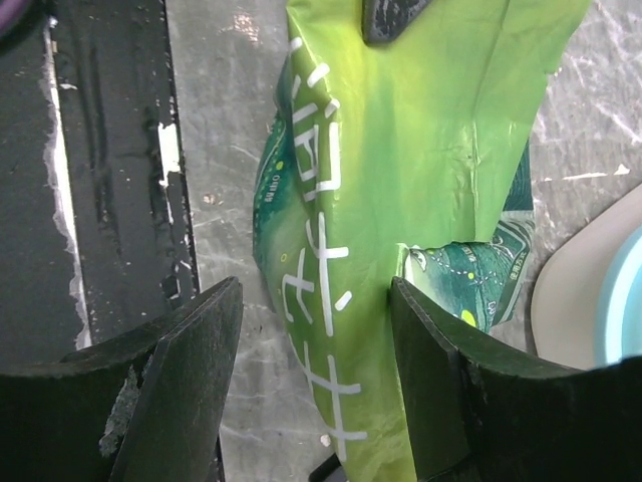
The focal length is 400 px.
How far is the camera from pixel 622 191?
1.300 ft

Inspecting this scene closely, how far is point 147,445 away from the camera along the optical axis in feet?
0.238

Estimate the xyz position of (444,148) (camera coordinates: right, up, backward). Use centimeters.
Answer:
(5.1, 3.9, -17.1)

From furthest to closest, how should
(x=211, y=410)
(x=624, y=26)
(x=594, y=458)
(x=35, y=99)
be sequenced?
1. (x=624, y=26)
2. (x=35, y=99)
3. (x=211, y=410)
4. (x=594, y=458)

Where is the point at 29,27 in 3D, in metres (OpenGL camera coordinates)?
(-0.163, 0.115, -0.214)

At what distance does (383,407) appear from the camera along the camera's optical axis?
0.473ft

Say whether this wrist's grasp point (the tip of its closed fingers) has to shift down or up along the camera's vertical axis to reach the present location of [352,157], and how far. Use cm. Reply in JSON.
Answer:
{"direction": "up", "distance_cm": 4.6}

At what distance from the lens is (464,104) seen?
168 mm

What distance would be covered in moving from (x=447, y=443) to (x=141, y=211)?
0.218m

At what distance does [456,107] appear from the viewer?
6.54 inches

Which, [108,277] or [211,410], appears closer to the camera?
[211,410]

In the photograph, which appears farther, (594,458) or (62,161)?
(62,161)

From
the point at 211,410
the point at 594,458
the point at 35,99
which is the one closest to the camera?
the point at 594,458

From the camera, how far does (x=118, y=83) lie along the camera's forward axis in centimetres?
23.1

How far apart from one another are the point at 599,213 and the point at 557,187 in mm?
64

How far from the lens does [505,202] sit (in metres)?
0.201

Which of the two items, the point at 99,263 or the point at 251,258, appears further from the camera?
the point at 251,258

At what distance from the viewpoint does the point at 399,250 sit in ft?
0.495

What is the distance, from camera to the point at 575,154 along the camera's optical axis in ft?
1.217

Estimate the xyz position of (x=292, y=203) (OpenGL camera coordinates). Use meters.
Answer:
(-0.015, 0.014, -0.162)

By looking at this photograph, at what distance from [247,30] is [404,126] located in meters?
0.163

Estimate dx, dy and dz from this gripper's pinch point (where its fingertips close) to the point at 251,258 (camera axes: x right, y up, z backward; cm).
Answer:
(-4.6, 0.5, -11.2)

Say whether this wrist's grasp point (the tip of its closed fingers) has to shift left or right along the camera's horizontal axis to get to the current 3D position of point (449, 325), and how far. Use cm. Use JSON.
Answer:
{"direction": "right", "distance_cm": 3.5}

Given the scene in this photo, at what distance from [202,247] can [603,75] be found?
0.410m

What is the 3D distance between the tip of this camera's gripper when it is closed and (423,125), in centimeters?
8.0

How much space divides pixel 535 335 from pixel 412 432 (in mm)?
281

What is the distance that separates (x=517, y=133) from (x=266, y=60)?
0.170 metres
